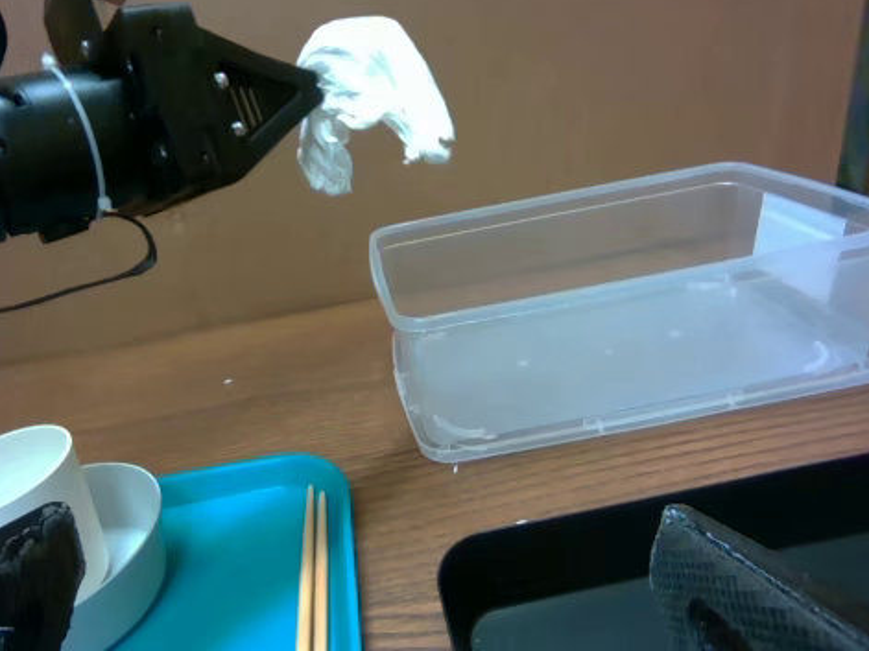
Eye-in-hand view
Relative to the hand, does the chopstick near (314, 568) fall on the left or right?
left
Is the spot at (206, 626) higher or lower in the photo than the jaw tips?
lower
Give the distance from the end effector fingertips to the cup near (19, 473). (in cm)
28.7
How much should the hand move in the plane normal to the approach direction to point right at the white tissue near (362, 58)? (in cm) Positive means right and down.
[-0.2, -6.5]
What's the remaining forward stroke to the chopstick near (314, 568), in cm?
16.2
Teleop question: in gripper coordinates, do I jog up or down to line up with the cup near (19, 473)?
down
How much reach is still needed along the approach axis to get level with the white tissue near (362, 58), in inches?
9.1
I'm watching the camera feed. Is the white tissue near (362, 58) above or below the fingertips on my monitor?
above
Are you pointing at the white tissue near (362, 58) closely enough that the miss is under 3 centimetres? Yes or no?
no
